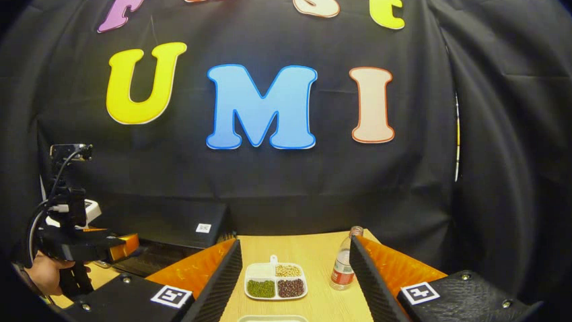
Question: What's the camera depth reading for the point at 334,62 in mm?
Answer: 634 millimeters

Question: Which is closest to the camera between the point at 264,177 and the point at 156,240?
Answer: The point at 156,240

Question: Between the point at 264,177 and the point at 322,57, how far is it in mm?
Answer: 484 millimeters

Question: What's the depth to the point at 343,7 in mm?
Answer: 601 millimeters

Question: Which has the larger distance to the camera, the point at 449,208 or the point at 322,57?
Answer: The point at 449,208

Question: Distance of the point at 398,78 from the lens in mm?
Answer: 672 millimeters

